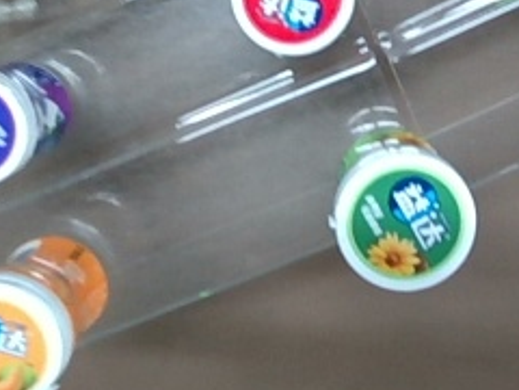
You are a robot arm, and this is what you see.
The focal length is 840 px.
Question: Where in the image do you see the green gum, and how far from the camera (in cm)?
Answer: [405, 215], 32 cm

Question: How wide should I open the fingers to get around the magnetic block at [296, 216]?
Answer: I can't see the magnetic block here.

